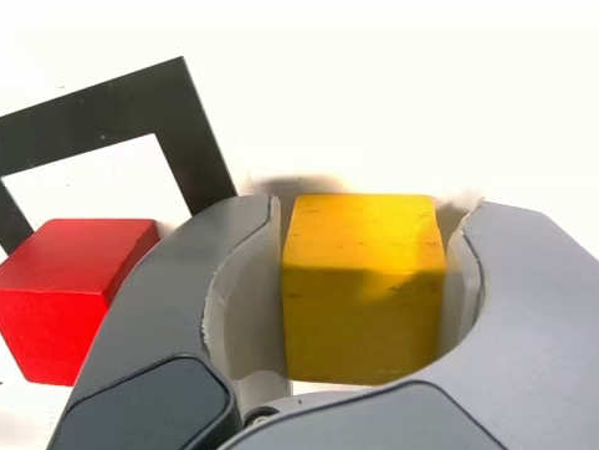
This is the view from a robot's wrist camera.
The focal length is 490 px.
The real-world distance between the spot at x=272, y=10 and the spot at x=522, y=160 is approximately 79mm.
From the viewpoint of this photo, the spot at x=525, y=195 is 142mm away.
From the viewpoint of this photo, the spot at x=272, y=10 is 125mm away.
The spot at x=549, y=182 has a depth from the camera of 139mm.
The spot at x=522, y=160 appears at a camera distance of 137mm.
The spot at x=532, y=173 appears at a camera distance of 138mm.
The distance between the lens and the spot at x=92, y=151 is 152mm.
